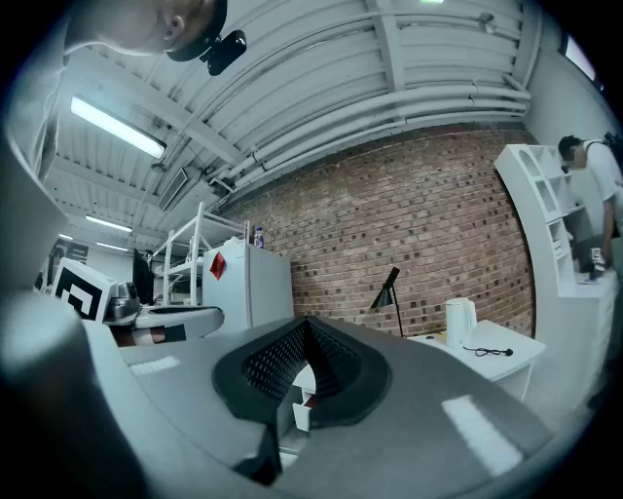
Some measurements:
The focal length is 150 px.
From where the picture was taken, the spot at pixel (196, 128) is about 103.3 cm away.
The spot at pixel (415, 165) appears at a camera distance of 101.9 cm.
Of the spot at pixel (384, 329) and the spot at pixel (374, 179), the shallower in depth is the spot at pixel (384, 329).
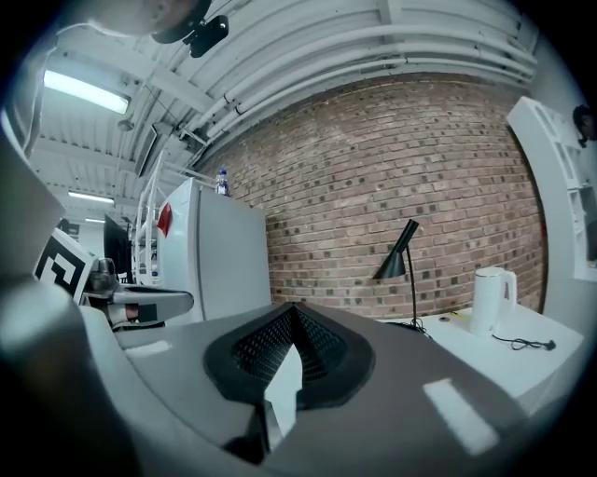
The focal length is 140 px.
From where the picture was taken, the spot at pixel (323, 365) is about 6.7 cm away.
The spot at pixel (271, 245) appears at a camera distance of 100.1 cm.
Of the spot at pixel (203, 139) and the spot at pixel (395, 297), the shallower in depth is the spot at pixel (395, 297).
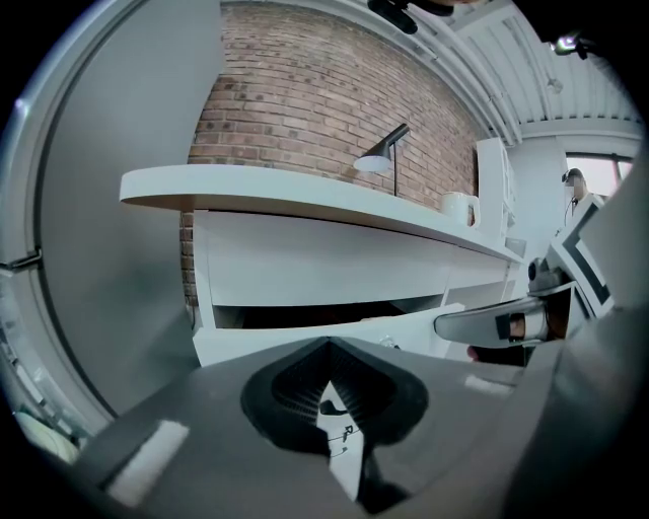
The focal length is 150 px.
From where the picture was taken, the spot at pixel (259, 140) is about 50.0 cm away.
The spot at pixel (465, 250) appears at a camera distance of 20.2 cm.
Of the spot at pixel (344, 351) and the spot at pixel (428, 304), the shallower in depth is the spot at pixel (344, 351).
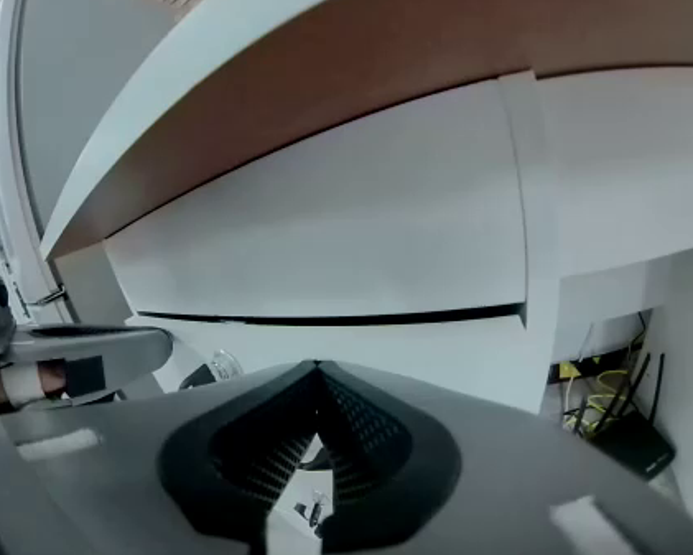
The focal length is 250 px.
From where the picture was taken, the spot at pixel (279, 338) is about 12.8 cm away.
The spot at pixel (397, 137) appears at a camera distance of 7.3 cm.
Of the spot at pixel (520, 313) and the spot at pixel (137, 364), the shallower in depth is the spot at pixel (520, 313).
